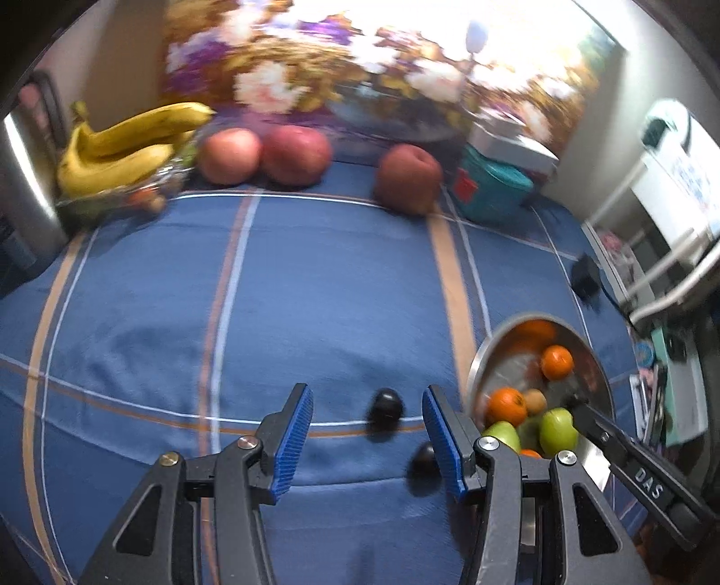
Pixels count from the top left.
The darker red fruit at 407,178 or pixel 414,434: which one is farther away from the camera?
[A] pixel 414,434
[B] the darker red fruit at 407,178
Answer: [B]
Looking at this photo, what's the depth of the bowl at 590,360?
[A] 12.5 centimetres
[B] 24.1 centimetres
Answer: [B]
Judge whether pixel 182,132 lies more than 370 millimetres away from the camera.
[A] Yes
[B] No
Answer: [B]
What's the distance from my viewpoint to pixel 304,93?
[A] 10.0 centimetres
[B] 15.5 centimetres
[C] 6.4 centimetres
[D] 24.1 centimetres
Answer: [D]
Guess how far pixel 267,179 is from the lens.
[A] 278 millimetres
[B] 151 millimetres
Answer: [A]
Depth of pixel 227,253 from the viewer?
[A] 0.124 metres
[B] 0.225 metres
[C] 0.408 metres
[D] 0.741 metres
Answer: [B]
